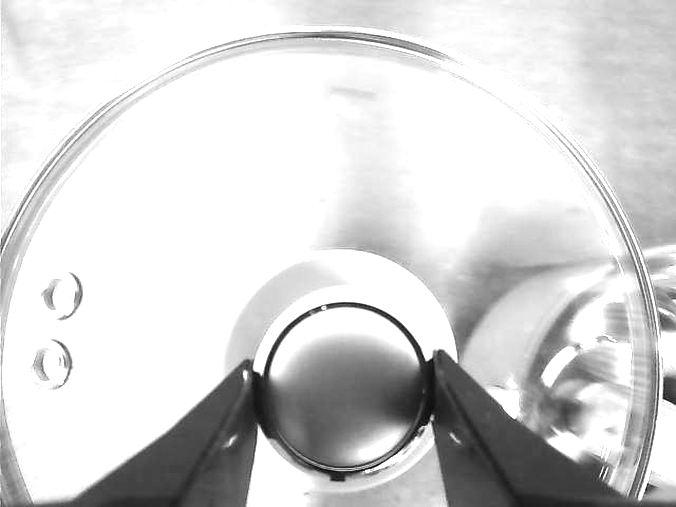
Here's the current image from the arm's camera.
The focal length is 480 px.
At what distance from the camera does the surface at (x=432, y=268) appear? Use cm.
43.1 cm
